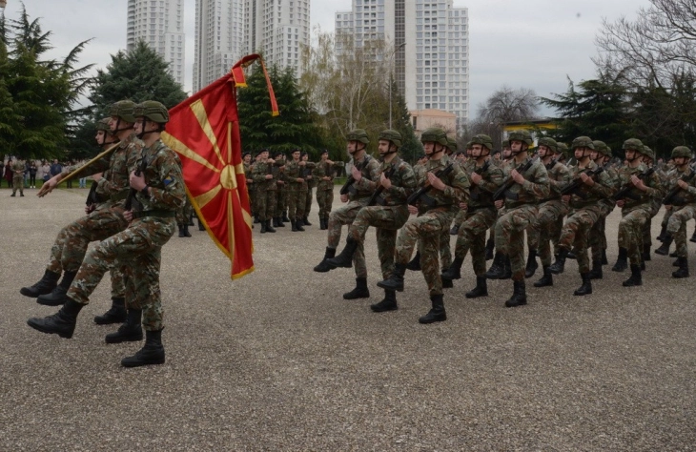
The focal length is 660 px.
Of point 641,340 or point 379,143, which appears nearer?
point 641,340

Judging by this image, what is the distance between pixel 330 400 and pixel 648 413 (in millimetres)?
2137

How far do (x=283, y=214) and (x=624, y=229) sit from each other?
33.4 ft

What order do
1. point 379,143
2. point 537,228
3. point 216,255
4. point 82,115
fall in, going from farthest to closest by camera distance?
point 82,115 > point 216,255 > point 537,228 > point 379,143

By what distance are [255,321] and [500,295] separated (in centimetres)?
340

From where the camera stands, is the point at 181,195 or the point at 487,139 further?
the point at 487,139

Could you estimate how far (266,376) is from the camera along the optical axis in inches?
200

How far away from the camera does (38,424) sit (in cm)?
411

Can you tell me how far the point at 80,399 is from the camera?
4.56 metres

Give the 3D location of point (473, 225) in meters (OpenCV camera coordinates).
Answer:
(1.62, -0.01, 8.54)

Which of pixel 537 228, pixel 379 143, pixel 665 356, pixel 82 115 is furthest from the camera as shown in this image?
pixel 82 115

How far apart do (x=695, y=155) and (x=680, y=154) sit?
2699 cm

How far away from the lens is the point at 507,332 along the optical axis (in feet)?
21.6

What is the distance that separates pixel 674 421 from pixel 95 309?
574 centimetres

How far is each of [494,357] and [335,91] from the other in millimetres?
44975

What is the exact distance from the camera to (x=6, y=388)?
15.5ft

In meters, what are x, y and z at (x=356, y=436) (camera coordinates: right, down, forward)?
(0.05, 1.27, 3.99)

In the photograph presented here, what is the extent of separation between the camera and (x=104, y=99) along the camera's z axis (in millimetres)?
43375

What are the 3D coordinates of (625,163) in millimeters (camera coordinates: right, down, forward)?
(4339, -975, 10336)

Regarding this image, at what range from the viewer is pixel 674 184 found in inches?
415

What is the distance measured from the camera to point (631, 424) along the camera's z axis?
421cm

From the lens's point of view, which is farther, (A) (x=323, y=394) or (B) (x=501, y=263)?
(B) (x=501, y=263)

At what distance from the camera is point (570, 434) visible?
4.05 meters
